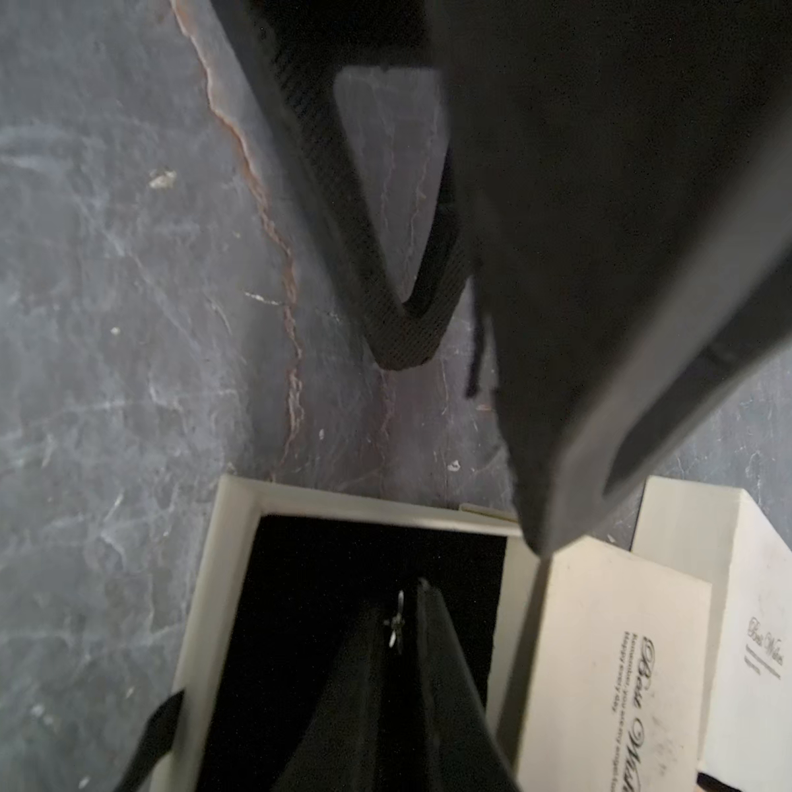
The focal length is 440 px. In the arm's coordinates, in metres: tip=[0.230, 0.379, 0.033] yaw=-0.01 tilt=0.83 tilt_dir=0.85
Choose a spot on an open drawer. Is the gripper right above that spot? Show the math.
Open drawer: at (218, 582)
Spot straight below the gripper: (393, 637)
Error right in the image ≈ -0.033 m
Error up in the image ≈ 0.013 m
Image right, in the arm's axes = (cos(yaw), sin(yaw)) = (cos(-0.01), sin(-0.01)) = (1.000, -0.010)
Image up, in the arm's axes = (-sin(yaw), cos(yaw)) = (0.010, 1.000)
Move = error right × image right + error up × image up = -0.033 × (1.000, -0.010) + 0.013 × (0.010, 1.000) = (-0.033, 0.013) m
Target = tip + move = (0.230, 0.379) + (-0.033, 0.013) = (0.197, 0.392) m
Distance to move = √((-0.033)² + 0.013²) = 0.035 m
Lined up (within 0.02 m)? 0.035 ≥ 0.02, so no
